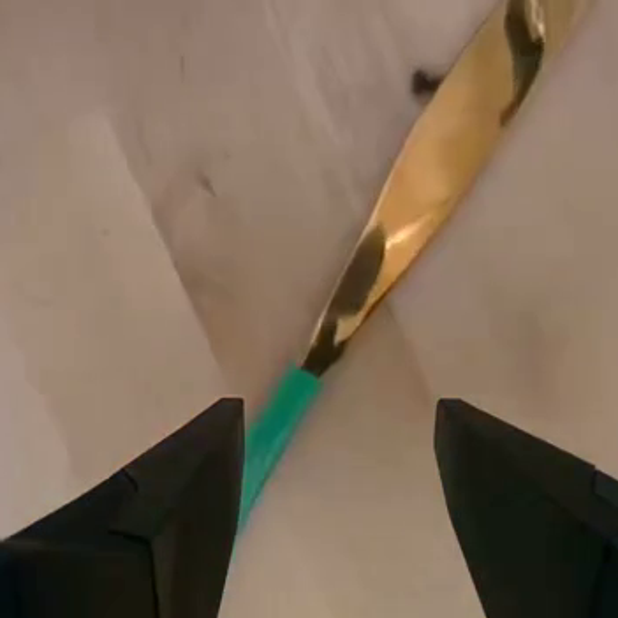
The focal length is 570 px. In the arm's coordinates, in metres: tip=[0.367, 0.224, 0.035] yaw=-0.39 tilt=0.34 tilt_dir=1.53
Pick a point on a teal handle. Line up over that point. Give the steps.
Teal handle: pixel (279, 414)
Going straight down, the gripper lands at: (354, 392)
Gap right in the image ≈ -0.019 m
Gap up in the image ≈ -0.006 m
Image right, in the arm's axes = (cos(yaw), sin(yaw)) = (cos(-0.39), sin(-0.39)) = (0.925, -0.380)
Image up, in the arm's axes = (-sin(yaw), cos(yaw)) = (0.380, 0.925)
Move = gap right · image right + gap up · image up = -0.019 · (0.925, -0.380) + (-0.006) · (0.380, 0.925) = (-0.020, 0.002) m
Target = tip + move = (0.367, 0.224) + (-0.020, 0.002) = (0.347, 0.226) m
Length of the move = √((-0.020)² + 0.002²) = 0.02010 m
Lined up before moving (within 0.02 m)? 0.02010 ≥ 0.02, so no
